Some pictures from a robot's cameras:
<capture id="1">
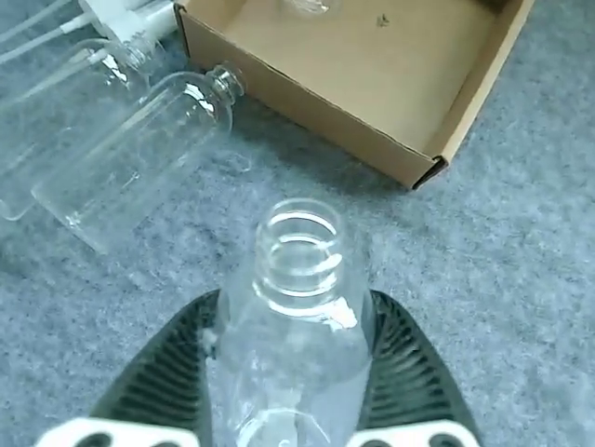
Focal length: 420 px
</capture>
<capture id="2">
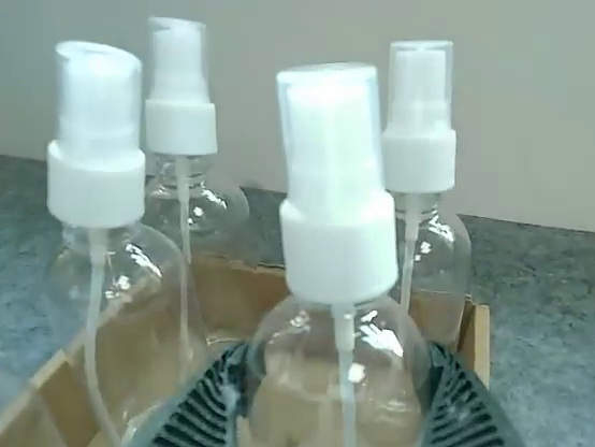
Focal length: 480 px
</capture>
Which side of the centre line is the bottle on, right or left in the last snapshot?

Right.

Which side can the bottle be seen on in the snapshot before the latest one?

Left.

